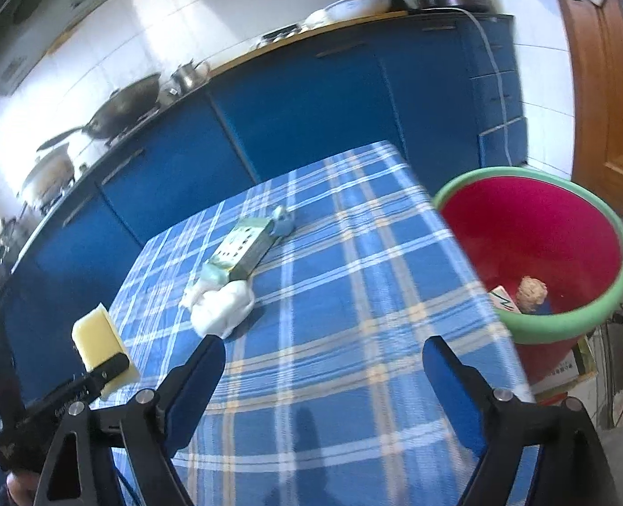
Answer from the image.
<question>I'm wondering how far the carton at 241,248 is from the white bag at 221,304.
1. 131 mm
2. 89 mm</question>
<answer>2.</answer>
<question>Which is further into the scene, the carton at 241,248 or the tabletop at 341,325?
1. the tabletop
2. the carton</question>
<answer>2.</answer>
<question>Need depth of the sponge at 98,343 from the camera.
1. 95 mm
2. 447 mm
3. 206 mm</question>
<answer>3.</answer>
